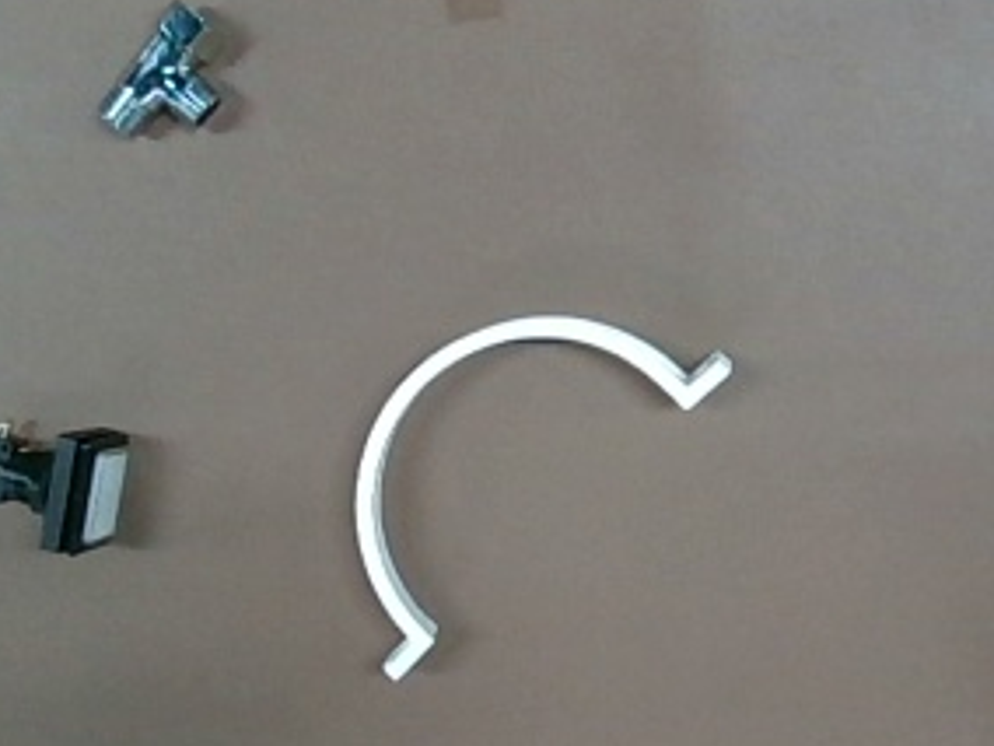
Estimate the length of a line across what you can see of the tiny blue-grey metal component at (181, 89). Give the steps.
Actual span ~ 3.6 cm
Endpoints: (137, 59), (212, 110)
Apparent span = sqrt((212 - 137)**2 + (110 - 59)**2) = 91 px
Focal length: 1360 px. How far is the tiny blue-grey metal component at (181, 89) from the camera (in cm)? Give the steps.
Depth = focal length * actual span / apparent span = 1360 * 3.6 / 91 = 53.8 cm
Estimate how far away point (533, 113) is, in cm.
57.3
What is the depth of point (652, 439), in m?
0.59
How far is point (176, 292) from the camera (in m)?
0.58
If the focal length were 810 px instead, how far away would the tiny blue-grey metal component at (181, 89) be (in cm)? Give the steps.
Depth = focal length * actual span / apparent span = 810 * 3.6 / 91 = 32.0 cm
